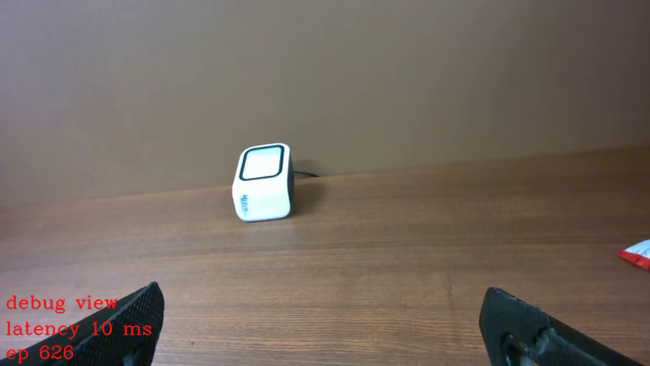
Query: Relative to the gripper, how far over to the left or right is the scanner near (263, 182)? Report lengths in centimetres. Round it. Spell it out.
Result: left by nine centimetres
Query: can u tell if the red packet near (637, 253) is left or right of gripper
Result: right
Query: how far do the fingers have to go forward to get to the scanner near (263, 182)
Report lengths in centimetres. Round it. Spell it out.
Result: thirty-nine centimetres
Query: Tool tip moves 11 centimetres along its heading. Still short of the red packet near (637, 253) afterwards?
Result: yep
